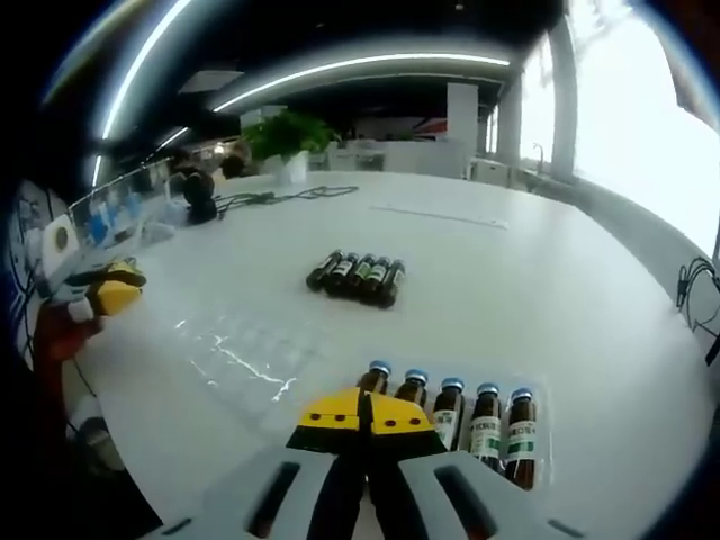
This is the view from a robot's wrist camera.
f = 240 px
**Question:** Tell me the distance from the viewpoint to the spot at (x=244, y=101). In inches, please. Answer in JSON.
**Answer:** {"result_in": 149.9}

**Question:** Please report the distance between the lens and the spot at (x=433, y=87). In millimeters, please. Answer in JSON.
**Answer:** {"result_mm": 3863}

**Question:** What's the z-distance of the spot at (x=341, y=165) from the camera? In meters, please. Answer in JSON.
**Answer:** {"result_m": 3.914}

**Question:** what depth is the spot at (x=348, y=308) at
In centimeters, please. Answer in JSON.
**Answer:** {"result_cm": 23.0}

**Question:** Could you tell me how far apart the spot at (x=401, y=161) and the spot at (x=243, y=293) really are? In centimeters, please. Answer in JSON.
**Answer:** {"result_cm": 137.3}

